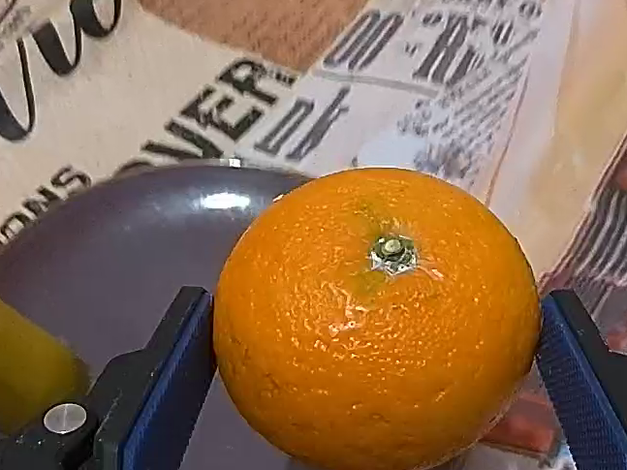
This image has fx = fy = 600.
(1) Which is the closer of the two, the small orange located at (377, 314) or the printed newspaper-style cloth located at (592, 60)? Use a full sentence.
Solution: In this photo, of the small orange located at (377, 314) and the printed newspaper-style cloth located at (592, 60), the one closer to the camera is the small orange.
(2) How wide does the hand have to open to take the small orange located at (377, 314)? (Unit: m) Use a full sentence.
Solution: The small orange located at (377, 314) is approximately 0.058 metres in width.
